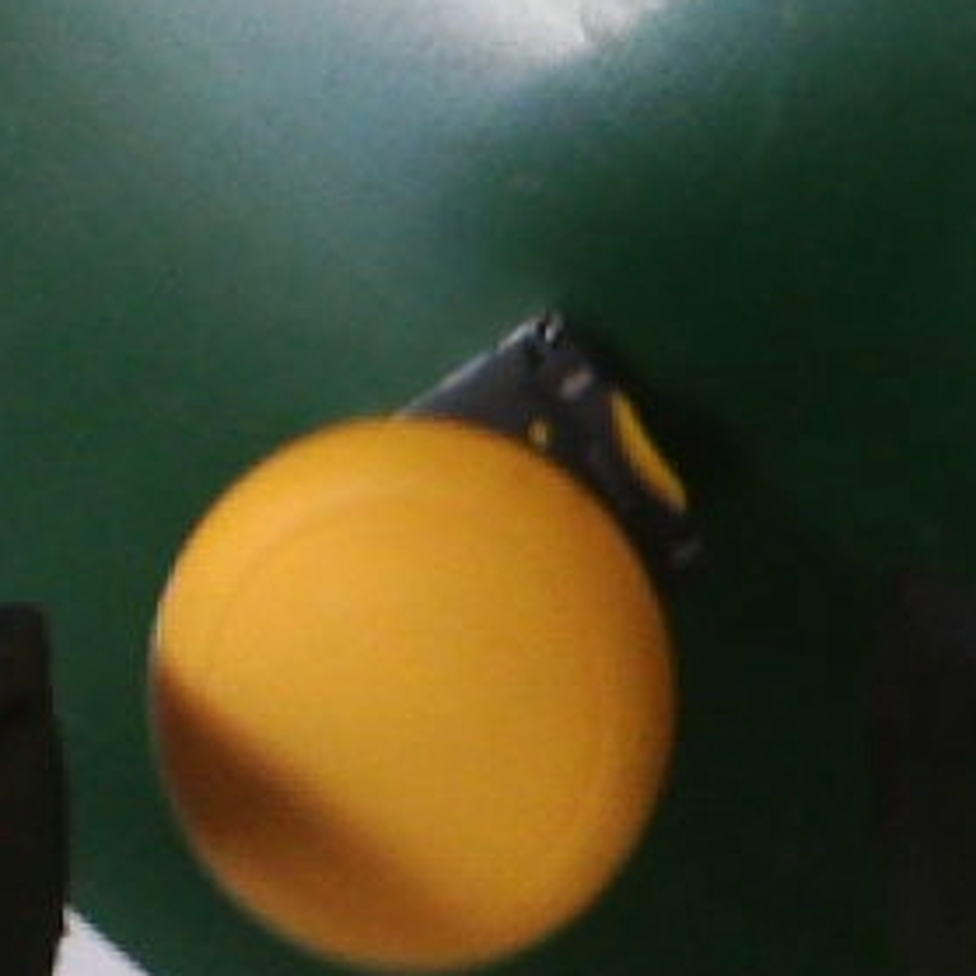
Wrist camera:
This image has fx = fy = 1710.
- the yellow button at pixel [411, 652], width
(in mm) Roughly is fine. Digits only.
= 36
